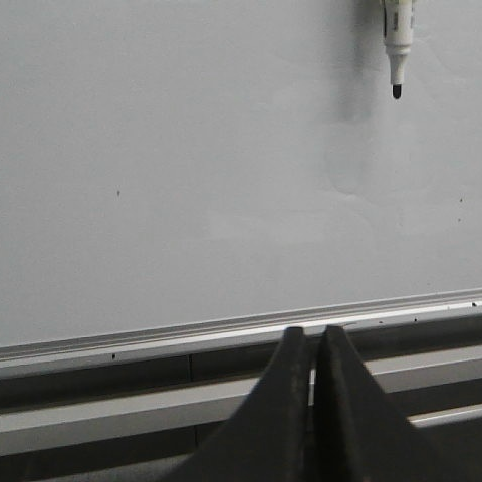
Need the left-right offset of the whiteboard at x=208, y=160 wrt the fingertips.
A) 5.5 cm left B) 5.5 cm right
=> A) 5.5 cm left
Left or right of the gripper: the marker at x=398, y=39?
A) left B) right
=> B) right
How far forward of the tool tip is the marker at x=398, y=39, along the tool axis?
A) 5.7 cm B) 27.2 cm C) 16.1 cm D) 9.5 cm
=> C) 16.1 cm
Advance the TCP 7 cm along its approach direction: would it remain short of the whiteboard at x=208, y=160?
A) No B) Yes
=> B) Yes
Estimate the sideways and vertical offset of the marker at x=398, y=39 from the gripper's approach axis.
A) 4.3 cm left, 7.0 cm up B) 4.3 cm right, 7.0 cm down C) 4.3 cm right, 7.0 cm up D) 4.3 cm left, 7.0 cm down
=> C) 4.3 cm right, 7.0 cm up
